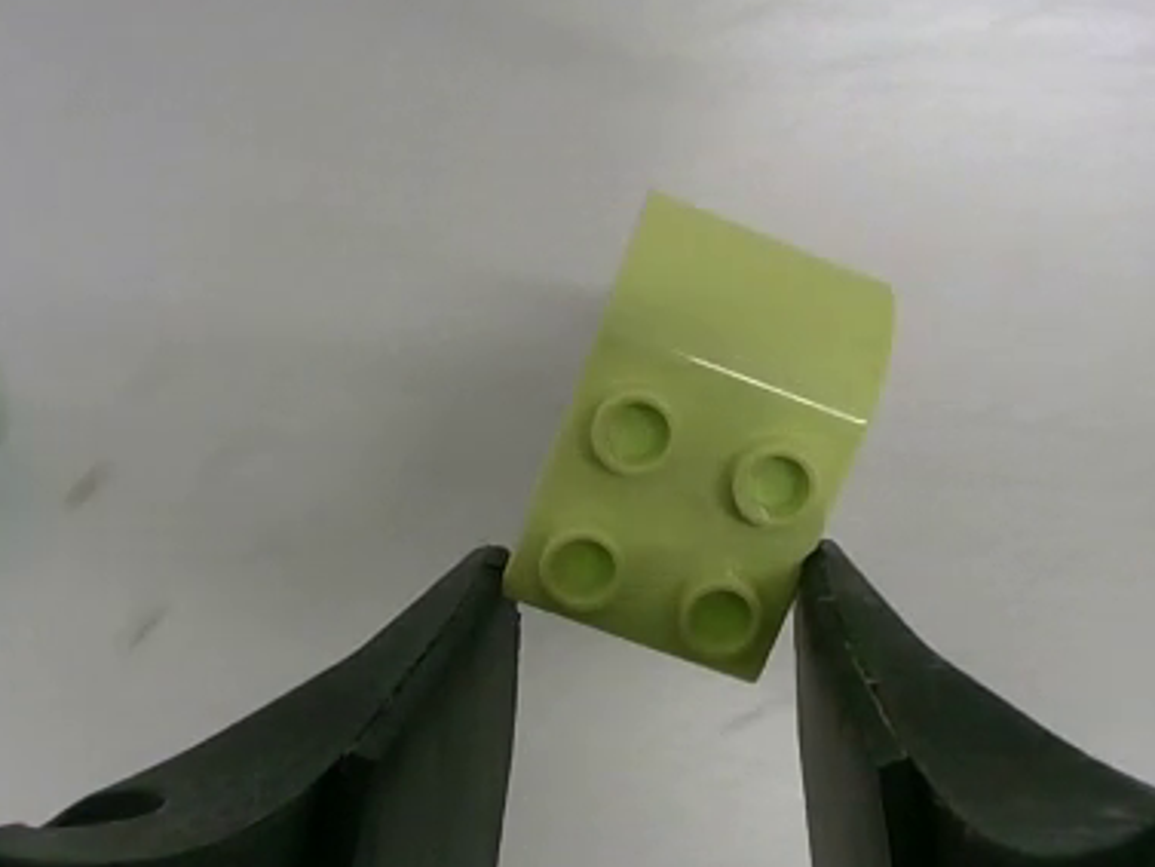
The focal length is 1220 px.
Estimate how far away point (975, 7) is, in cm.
20.4
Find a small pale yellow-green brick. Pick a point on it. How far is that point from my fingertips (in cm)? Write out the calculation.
Where the fingertips would meet: pixel (659, 570), depth ≈ 14.9 cm
Small pale yellow-green brick: pixel (712, 433), depth ≈ 12.9 cm
Ahead = object depth - fingertip depth = 12.9 - 14.9 = -2.0 cm
Right of the fingertips ≈ 0.6 cm
Down from the fingertips ≈ -1.7 cm
Distance = √(ahead² + right² + down²) = √((-2.0)² + 0.6² + (-1.7)²) = 2.7 cm
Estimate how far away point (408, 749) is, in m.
0.09
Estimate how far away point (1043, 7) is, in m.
0.20
